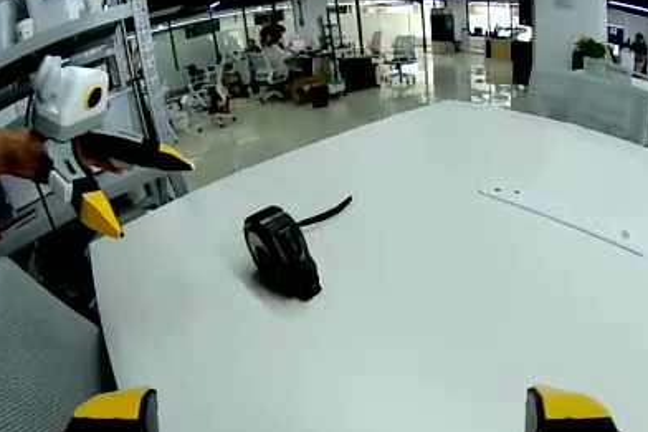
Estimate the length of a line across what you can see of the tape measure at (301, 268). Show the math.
True span ≈ 8.7 cm
Opposite edges: (297, 221), (305, 300)
Apparent span = √((305 - 297)² + (300 - 221)²) = 79 px
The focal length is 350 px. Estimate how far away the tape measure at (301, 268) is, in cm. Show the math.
Depth = focal length × true span / apparent span = 350 × 8.7 / 79 = 38.5 cm
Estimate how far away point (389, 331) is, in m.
0.328
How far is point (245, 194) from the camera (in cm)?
63.5
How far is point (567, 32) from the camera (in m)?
3.706
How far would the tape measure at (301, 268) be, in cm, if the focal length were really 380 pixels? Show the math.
Depth = focal length × true span / apparent span = 380 × 8.7 / 79 = 41.8 cm
